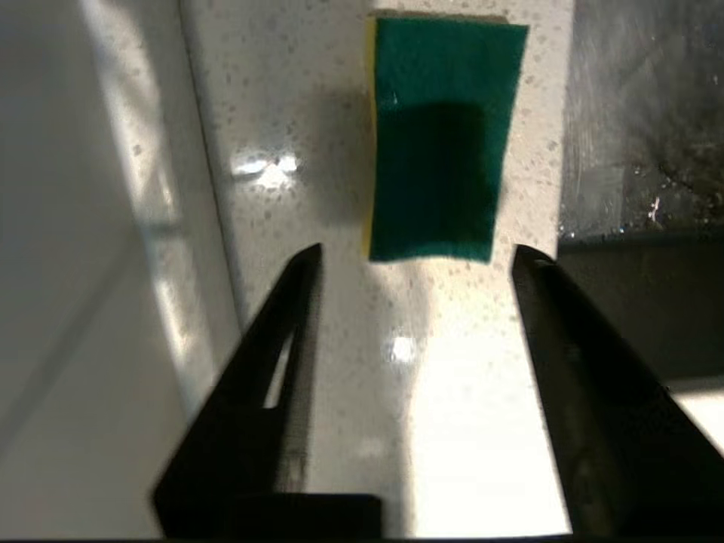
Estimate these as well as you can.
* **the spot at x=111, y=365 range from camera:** 0.154 m
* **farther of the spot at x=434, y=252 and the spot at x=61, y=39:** the spot at x=434, y=252
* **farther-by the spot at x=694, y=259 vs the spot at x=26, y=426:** 0.283 m
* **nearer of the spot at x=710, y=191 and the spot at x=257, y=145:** the spot at x=257, y=145
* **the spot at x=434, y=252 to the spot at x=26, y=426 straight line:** 0.149 m
